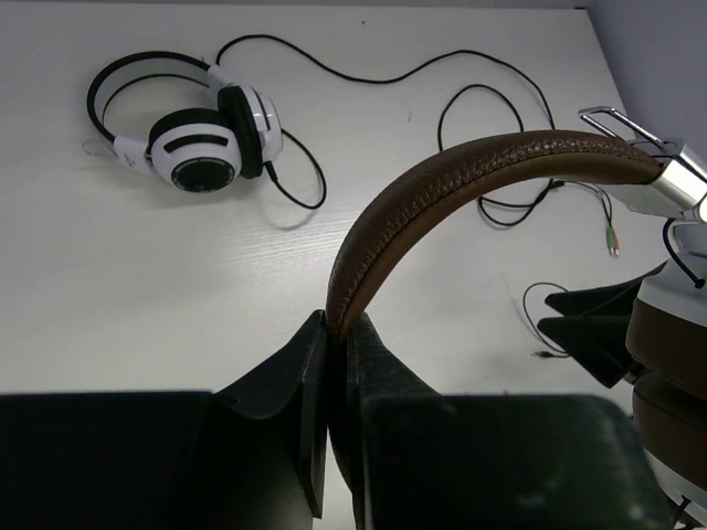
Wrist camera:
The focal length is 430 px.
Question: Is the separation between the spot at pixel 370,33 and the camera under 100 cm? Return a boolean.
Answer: True

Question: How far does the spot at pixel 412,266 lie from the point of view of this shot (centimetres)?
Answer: Approximately 58.0 cm.

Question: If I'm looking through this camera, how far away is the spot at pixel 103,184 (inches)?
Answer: I'd say 18.9 in.

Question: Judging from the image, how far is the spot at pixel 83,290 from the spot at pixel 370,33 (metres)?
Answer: Around 0.521 m.

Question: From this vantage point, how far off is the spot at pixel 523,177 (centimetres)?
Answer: 11.5 cm or so.

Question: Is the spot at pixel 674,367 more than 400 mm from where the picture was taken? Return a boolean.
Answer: False

